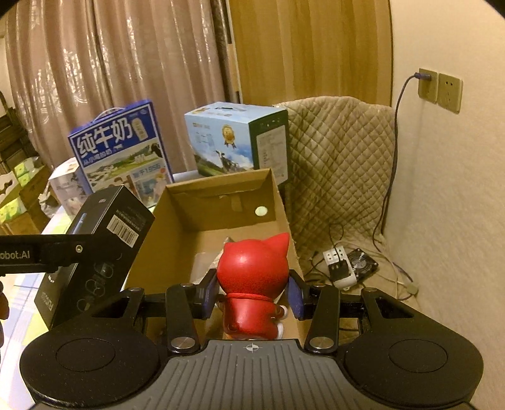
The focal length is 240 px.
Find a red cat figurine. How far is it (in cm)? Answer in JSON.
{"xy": [253, 268], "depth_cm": 11.9}
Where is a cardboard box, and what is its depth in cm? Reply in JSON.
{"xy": [230, 137], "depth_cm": 50.7}
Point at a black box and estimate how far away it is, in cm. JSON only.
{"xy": [113, 212], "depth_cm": 15.4}
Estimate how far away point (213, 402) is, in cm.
3.7
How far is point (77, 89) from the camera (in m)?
1.126
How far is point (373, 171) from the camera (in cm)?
70.2
